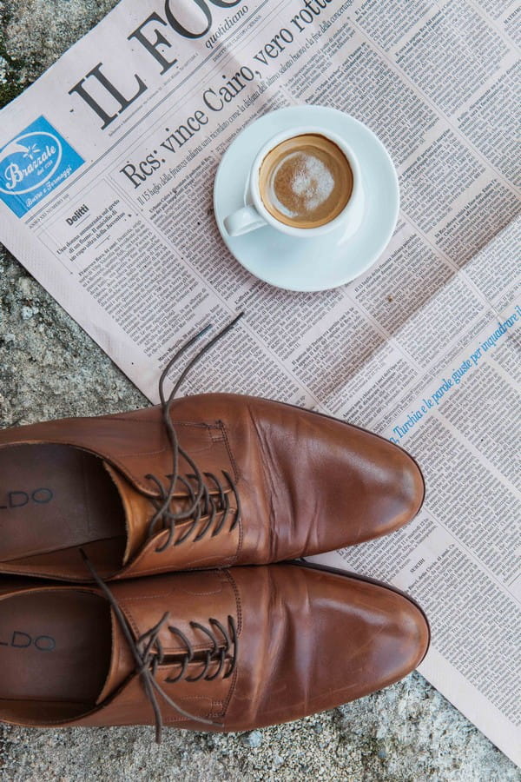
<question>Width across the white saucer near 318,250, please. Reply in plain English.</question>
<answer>In reality, the white saucer near 318,250 is 120mm wide.</answer>
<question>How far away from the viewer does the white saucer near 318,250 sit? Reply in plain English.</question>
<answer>From the lens, the white saucer near 318,250 is about 633mm away.</answer>
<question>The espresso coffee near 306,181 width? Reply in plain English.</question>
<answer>The width across the espresso coffee near 306,181 works out to 59mm.</answer>
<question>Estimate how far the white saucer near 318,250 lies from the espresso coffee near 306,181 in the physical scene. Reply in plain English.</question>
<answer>The espresso coffee near 306,181 and the white saucer near 318,250 sit about 45mm from each other.</answer>
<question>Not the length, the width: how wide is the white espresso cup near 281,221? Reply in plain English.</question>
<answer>The true width of the white espresso cup near 281,221 is 68mm.</answer>
